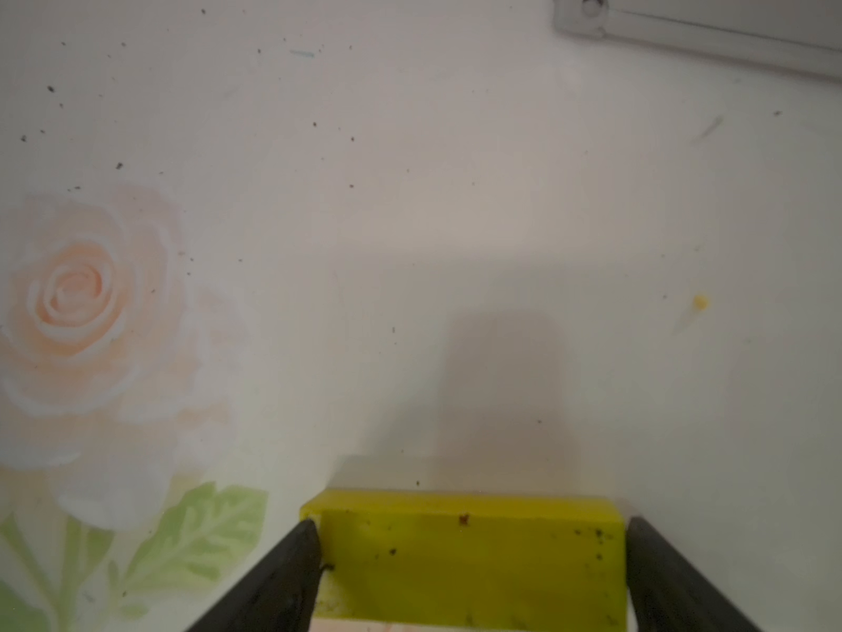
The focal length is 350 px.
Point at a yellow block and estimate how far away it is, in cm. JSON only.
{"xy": [474, 560], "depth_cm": 8.9}
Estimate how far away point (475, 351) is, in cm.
11.2
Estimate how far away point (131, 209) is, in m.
0.126
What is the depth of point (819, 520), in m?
0.101
